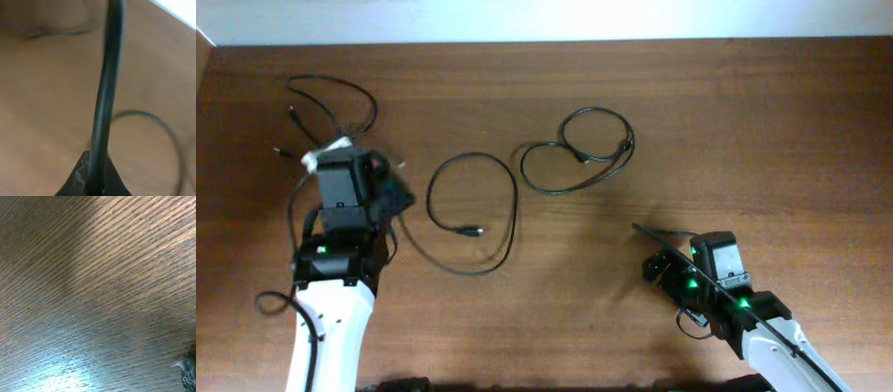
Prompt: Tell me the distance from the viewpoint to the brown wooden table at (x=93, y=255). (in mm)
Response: 105 millimetres

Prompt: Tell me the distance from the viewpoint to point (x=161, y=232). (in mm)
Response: 90 millimetres

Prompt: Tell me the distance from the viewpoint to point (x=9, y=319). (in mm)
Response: 142 millimetres

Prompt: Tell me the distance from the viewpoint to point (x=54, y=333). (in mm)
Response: 128 millimetres

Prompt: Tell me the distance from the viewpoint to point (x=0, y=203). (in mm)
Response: 120 millimetres

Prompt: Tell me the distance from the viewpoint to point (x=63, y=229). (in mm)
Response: 108 millimetres

